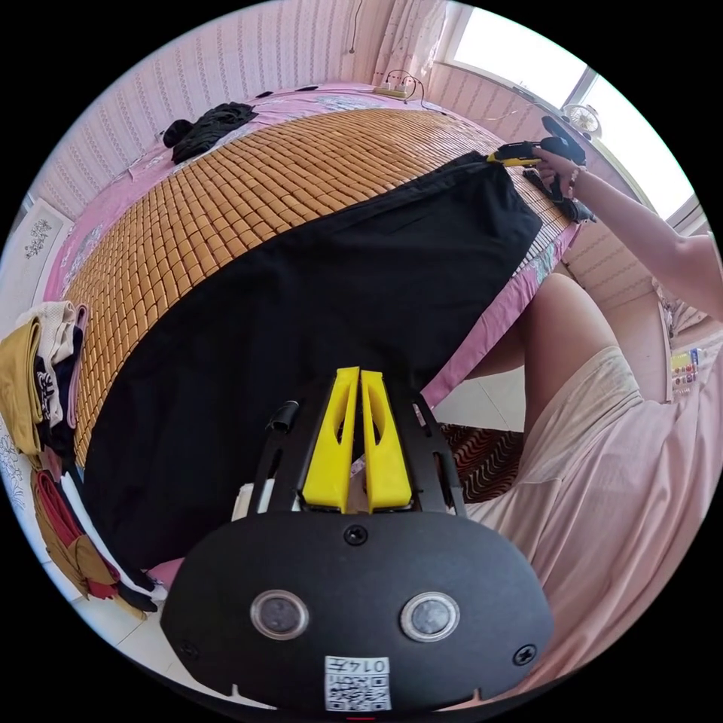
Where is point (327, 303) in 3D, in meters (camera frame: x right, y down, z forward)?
(-0.040, -0.071, 0.225)

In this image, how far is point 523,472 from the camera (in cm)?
20.3

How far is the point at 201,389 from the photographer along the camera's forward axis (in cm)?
18.7

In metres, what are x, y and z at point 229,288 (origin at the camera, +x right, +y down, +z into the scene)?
(-0.159, -0.093, 0.209)

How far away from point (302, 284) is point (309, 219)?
129 millimetres

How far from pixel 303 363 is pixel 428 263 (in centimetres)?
20.1

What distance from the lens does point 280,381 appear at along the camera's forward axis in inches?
7.91

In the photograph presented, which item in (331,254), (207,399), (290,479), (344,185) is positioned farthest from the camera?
(344,185)

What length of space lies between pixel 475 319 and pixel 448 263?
8.6 centimetres

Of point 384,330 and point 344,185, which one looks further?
point 344,185

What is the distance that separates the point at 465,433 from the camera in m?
0.453

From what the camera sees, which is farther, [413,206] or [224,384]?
[413,206]

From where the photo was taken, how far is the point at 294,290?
22.3cm

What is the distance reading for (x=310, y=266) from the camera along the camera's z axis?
0.232 m

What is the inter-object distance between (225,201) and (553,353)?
2.030 feet

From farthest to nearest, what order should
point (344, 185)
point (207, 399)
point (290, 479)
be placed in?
1. point (344, 185)
2. point (207, 399)
3. point (290, 479)

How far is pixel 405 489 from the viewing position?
0.205ft

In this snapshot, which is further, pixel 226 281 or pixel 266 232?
pixel 266 232

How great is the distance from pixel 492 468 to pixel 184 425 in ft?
1.415

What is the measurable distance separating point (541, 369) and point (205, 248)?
0.558 meters

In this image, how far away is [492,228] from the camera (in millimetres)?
293

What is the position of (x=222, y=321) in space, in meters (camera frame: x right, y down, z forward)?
(-0.160, -0.052, 0.204)

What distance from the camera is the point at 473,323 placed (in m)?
0.245
